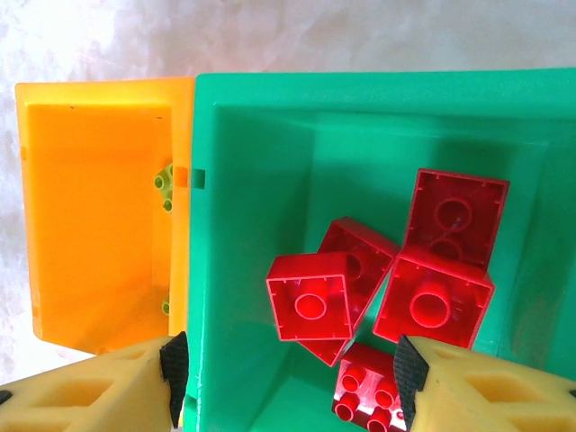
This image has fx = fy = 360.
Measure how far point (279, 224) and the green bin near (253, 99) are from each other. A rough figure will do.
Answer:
7 cm
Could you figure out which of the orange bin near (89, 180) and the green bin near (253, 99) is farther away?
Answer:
the orange bin
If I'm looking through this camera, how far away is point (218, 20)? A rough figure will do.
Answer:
20 cm
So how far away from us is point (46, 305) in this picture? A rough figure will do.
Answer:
20 cm
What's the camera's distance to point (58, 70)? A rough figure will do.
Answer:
29 cm
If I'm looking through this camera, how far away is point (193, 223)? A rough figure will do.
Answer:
13 cm
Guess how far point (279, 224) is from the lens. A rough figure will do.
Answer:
17 cm
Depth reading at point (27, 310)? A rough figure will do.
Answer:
38 cm
